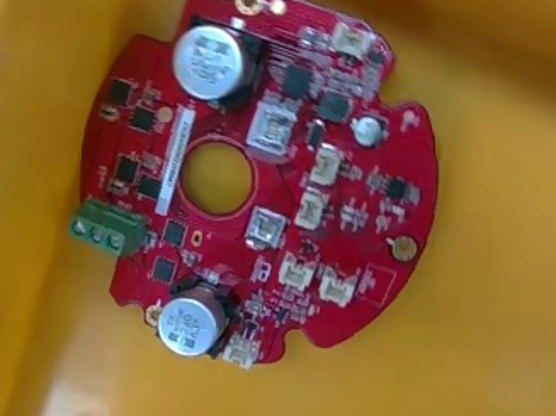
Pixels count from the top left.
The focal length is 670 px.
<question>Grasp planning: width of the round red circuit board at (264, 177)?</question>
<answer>92 millimetres</answer>
